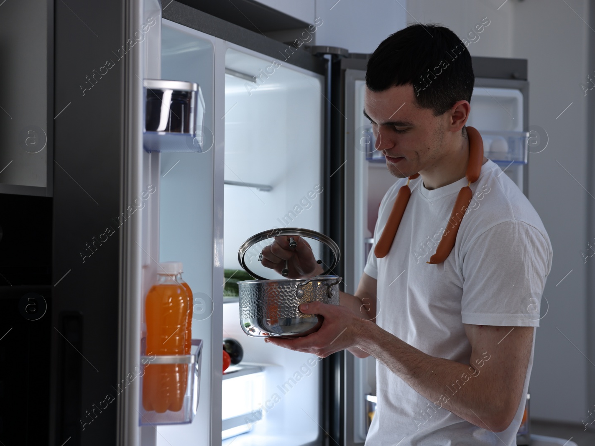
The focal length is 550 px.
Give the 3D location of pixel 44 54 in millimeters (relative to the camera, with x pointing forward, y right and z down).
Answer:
(1013, -473, -316)

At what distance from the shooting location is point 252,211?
1.92 metres

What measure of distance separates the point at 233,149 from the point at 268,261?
925 mm

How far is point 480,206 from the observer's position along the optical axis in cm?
112

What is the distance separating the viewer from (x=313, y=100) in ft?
6.17

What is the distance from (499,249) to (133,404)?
2.31 ft

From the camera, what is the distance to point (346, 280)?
6.05ft

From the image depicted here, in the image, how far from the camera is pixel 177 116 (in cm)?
84

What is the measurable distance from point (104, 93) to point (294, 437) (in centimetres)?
144

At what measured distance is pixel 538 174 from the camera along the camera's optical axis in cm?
307

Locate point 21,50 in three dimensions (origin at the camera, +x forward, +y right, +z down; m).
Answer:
(1.04, -0.53, -0.33)

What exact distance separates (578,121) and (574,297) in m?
0.93

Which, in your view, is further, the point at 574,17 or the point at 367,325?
the point at 574,17

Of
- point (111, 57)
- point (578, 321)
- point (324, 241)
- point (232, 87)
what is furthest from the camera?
point (578, 321)

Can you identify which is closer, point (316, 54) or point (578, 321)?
point (316, 54)

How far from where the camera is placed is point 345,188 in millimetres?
1870

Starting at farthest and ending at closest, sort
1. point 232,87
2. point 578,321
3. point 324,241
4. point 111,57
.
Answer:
point 578,321 > point 232,87 > point 324,241 > point 111,57

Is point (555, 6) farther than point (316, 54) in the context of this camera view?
Yes

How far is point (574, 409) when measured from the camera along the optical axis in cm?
290

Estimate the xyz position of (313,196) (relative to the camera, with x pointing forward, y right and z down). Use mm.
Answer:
(1887, 56, -92)

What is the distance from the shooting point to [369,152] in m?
1.84

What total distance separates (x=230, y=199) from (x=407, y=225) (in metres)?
0.78

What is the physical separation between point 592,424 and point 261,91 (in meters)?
2.40
